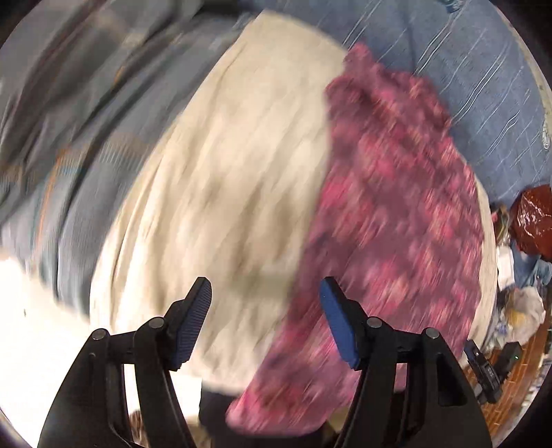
[request] Need depth of the point at [379, 306] from the camera.
[reply] 169 millimetres
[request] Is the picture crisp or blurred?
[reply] Rather blurred
[request] Is the cream leaf-print cloth at [234, 172] nearer to the point the photo was taken from than the small pink-and-maroon floral garment at [390, 220]?
[reply] yep
[request] i need the depth for the point at [149, 196]
[reply] 137 millimetres
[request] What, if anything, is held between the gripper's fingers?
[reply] Nothing that can be seen
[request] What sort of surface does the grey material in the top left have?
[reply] Ridged, with padded-looking bands
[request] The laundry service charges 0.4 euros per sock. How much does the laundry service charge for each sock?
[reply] It charges 0.4 euros per sock.
